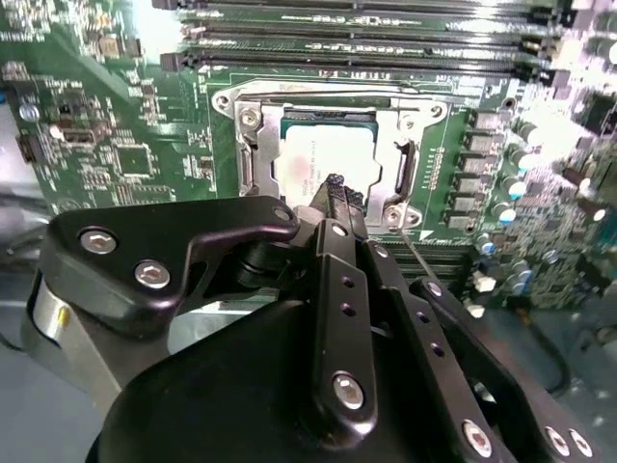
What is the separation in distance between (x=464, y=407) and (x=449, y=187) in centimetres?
13.7

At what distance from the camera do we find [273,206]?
0.11 metres

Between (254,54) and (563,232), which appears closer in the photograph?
(254,54)

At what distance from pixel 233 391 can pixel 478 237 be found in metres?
0.18

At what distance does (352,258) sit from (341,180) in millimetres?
59

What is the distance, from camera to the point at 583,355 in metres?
0.19

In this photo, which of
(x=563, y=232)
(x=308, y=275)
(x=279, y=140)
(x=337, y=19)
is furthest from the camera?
(x=563, y=232)

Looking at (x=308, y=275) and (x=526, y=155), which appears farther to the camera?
(x=526, y=155)

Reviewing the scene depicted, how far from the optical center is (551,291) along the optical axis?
8.91 inches

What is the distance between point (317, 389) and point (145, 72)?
153 millimetres

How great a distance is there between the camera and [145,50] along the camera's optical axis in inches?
6.14

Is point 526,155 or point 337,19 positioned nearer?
point 337,19

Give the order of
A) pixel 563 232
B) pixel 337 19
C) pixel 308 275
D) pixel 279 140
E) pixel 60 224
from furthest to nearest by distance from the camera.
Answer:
1. pixel 563 232
2. pixel 279 140
3. pixel 337 19
4. pixel 308 275
5. pixel 60 224

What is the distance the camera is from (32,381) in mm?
184

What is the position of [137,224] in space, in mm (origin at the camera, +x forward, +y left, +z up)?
(80, 36, 1)

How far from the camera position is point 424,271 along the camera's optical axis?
0.708 feet

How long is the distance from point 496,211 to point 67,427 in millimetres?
224

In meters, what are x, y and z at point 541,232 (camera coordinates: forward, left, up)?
(0.203, -0.125, -0.002)

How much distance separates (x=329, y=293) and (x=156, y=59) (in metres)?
0.13

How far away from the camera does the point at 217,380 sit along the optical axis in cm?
6.2

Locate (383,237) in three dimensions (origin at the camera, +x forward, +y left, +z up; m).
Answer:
(0.205, -0.041, -0.004)

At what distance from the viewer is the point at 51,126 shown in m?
0.16

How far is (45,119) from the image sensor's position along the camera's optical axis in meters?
0.17
